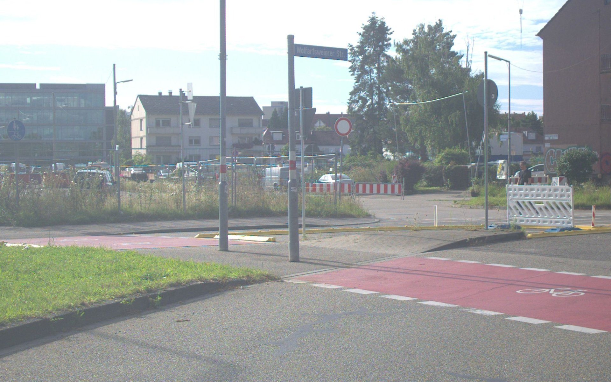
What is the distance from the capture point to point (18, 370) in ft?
26.7

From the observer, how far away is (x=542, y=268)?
16.7 meters

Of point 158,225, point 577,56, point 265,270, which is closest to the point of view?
point 265,270

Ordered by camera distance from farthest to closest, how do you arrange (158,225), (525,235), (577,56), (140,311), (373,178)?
(373,178), (577,56), (158,225), (525,235), (140,311)

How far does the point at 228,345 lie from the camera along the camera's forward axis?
31.0 ft

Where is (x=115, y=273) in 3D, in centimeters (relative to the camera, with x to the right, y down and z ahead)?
(-243, 111, 1411)

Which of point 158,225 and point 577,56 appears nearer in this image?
point 158,225

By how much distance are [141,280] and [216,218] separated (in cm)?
1718

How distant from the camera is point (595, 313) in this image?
11.7 meters

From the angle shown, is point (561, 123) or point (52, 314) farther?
point (561, 123)

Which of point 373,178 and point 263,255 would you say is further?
point 373,178

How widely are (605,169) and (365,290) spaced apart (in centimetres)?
5175

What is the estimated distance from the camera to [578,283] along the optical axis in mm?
14702

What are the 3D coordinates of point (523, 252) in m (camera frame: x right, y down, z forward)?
(3.86, 1.15, 19.12)

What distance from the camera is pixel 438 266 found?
1685 centimetres

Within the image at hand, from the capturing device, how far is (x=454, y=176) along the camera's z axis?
69658 mm

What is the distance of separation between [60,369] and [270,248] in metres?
11.9

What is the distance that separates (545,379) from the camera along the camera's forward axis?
8.11 m

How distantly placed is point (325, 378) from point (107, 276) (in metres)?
6.23

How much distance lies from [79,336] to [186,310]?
1.95 metres

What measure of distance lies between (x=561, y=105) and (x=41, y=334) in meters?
58.5

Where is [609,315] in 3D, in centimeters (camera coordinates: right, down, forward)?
(323, 135, 1152)

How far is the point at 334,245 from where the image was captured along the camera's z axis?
2093 cm
